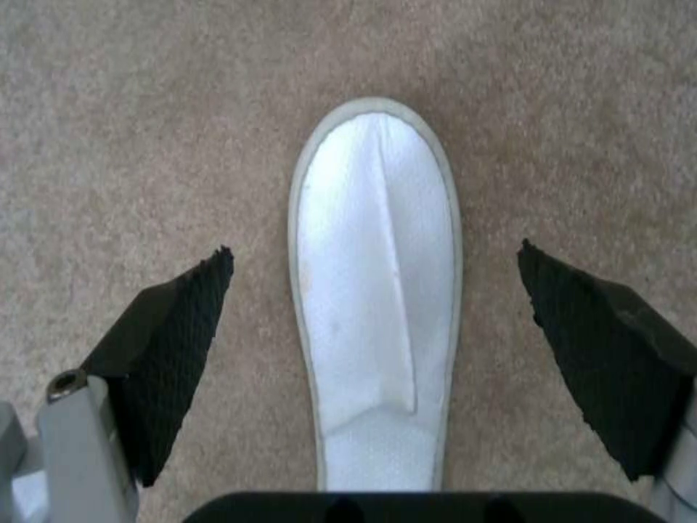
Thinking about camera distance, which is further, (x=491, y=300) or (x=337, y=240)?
(x=491, y=300)

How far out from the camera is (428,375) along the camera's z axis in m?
0.234

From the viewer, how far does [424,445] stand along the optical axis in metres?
0.240

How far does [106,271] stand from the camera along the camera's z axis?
0.810 feet

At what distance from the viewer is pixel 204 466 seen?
26.5 centimetres

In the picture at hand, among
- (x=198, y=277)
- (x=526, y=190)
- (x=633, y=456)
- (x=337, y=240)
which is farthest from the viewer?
(x=526, y=190)

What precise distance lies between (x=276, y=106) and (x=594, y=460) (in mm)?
300

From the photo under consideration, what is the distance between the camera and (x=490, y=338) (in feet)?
0.827

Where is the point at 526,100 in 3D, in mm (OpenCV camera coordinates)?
(115, -80, 232)

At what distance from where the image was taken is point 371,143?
20.8cm

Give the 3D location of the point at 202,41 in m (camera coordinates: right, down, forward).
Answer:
(-0.096, -0.108, 0.229)

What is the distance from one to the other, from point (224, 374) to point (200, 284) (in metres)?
0.171

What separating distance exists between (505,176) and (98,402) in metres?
0.237

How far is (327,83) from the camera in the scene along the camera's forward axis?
9.11 inches

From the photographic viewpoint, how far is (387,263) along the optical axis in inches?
8.02

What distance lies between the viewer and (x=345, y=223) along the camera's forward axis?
21.2 centimetres

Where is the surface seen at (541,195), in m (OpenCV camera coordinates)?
(0.129, -0.034, 0.239)

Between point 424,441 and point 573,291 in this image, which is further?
point 424,441

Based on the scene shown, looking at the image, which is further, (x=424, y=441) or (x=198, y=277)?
(x=424, y=441)

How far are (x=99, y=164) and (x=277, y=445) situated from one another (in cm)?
19.3

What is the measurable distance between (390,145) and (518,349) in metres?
0.145

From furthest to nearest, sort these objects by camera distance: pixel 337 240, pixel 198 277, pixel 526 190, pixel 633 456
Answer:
pixel 526 190 > pixel 337 240 > pixel 198 277 > pixel 633 456

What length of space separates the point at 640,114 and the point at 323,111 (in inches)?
8.20
